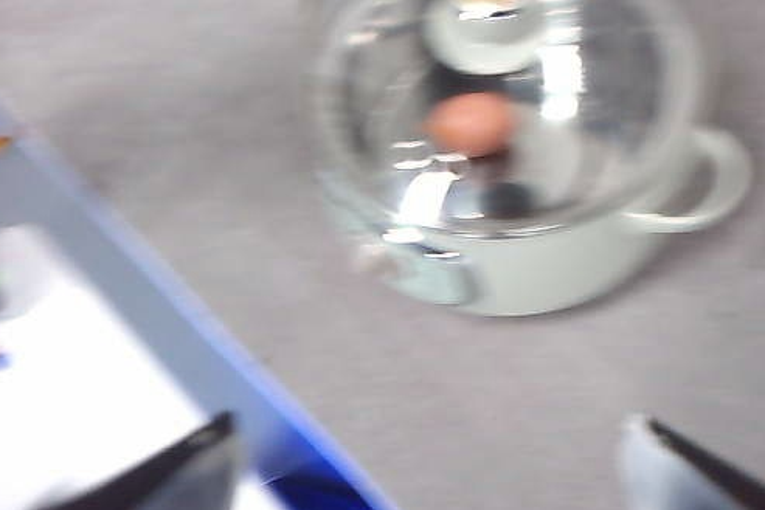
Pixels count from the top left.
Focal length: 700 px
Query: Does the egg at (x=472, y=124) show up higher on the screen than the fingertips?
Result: yes
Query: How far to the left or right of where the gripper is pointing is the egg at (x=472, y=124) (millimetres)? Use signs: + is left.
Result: -25
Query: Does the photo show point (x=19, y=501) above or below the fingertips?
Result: below
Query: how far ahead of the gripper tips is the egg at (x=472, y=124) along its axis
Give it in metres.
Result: 0.33
